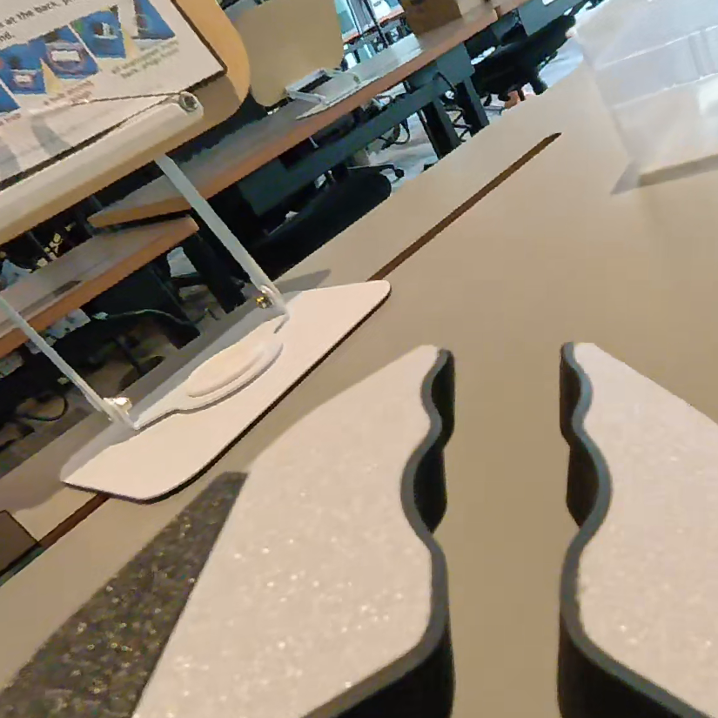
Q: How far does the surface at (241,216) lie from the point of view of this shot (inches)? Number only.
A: 77.0
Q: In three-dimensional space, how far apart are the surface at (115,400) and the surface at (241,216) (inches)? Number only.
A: 58.9
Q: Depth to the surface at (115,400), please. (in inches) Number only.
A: 20.3
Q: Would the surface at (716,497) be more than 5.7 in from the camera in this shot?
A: nope
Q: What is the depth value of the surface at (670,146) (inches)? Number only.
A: 17.4
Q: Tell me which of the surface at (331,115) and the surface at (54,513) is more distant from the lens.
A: surface at (331,115)
